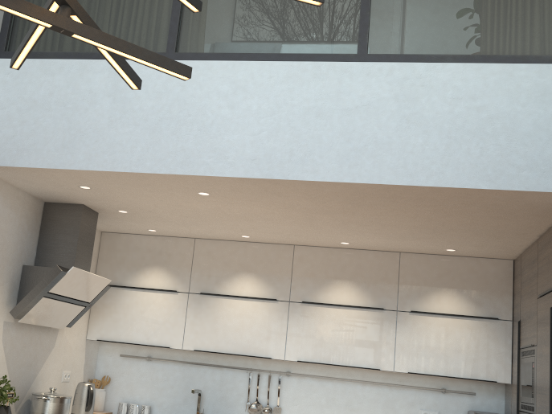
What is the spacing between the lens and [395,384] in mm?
5858

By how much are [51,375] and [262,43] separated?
10.1 feet

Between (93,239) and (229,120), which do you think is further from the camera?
(93,239)

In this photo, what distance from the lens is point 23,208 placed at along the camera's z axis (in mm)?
4872

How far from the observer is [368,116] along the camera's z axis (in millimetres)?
3941

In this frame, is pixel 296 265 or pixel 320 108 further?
pixel 296 265

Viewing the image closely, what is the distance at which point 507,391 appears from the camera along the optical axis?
567 cm

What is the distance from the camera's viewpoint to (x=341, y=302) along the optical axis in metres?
5.80

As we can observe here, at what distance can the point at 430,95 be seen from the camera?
3.92 m

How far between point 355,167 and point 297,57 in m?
0.75

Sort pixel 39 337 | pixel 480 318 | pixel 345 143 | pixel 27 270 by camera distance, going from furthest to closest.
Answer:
pixel 480 318
pixel 39 337
pixel 27 270
pixel 345 143

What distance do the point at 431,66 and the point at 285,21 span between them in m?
0.89

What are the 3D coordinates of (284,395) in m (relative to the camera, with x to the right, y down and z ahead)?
(0.07, 1.59, 6.01)

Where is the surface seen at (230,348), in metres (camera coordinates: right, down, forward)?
(-0.38, 1.16, 5.84)

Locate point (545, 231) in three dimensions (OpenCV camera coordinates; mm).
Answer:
(1695, 157, 4622)

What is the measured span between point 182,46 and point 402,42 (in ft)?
4.23

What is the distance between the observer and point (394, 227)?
193 inches

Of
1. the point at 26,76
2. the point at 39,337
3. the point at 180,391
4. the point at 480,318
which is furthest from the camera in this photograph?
the point at 180,391

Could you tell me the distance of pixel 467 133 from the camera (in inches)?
151

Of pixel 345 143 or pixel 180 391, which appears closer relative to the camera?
pixel 345 143

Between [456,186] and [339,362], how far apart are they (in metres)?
2.37

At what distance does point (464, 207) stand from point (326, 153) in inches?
35.0

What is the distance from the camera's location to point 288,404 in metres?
5.99
